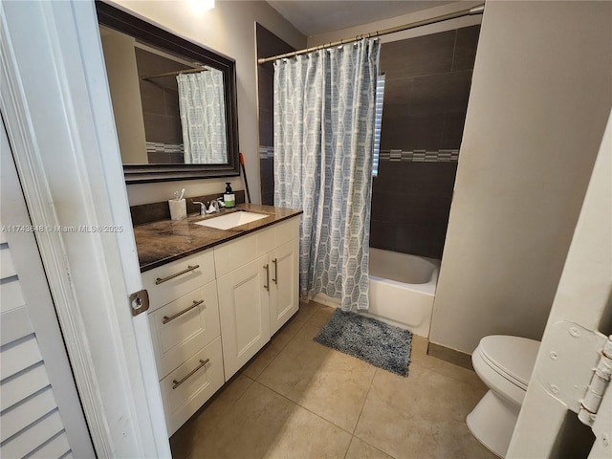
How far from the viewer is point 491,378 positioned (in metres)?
1.10

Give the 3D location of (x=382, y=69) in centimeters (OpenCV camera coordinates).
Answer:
(69, -146, 227)

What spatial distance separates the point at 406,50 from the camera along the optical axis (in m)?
2.14

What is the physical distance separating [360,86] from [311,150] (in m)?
0.52

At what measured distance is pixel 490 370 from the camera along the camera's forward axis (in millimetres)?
1119

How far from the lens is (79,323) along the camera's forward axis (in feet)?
1.68

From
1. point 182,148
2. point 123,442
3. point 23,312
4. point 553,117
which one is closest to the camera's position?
point 23,312

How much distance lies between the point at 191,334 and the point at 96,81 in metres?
0.95

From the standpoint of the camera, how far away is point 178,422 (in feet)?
3.53

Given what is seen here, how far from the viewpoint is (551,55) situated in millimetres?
1128

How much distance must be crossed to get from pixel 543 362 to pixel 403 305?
5.42ft

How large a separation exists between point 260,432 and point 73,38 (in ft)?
4.95

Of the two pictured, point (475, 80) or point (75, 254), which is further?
point (475, 80)

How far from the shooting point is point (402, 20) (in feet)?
6.89

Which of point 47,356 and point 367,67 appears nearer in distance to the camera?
point 47,356

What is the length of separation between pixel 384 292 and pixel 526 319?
0.81m

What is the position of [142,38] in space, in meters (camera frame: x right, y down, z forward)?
(-0.82, -0.95, 1.25)

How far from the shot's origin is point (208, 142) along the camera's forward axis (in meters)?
1.65

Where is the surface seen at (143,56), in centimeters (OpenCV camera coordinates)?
(-83, -88, 128)

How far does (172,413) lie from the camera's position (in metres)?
1.04

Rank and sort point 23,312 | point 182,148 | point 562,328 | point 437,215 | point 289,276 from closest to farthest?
point 562,328
point 23,312
point 182,148
point 289,276
point 437,215

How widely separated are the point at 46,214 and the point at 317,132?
1624 millimetres
